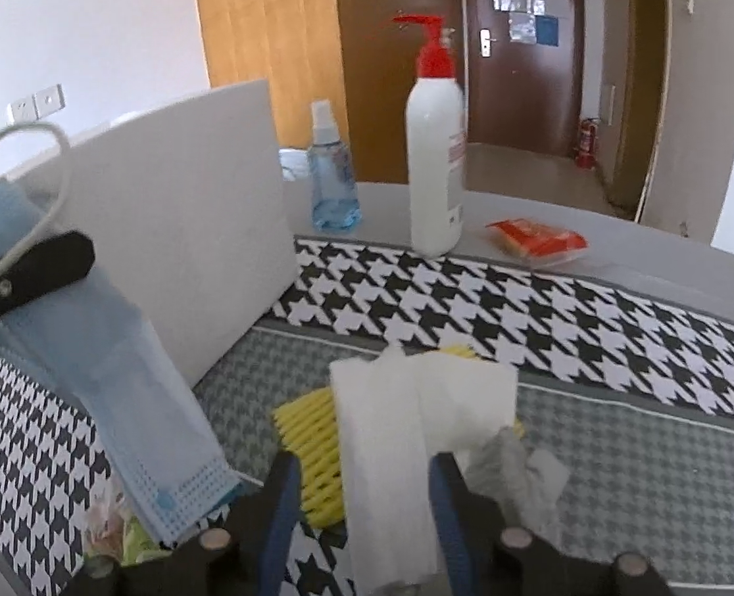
Q: Which has more distance from the camera: the red packet near (538, 240) or point (104, 416)?
[A] point (104, 416)
[B] the red packet near (538, 240)
A: B
Q: I need to know which of point (316, 492) and point (558, 239) is farther from the camera.
[A] point (558, 239)
[B] point (316, 492)
A: A
Q: I'd like the distance from the camera to the red-capped white pump bottle near (434, 161).
[A] 29.1 centimeters
[B] 60.5 centimeters
[C] 126.0 centimeters
[D] 14.0 centimeters
A: A
Q: What distance separates the white tissue near (390, 437) from the camera?
[A] 21.2 centimeters
[B] 10.8 centimeters
[C] 15.1 centimeters
A: C
Q: Which is the more distant of the blue spray bottle near (334, 188) and the mask near (133, 385)?
[A] the blue spray bottle
[B] the mask
A: A
Q: Taking depth into account, what's the distance between the red packet near (538, 240) and the white tissue near (390, 437)?
[A] 50.3 centimeters
[B] 23.2 centimeters
A: B
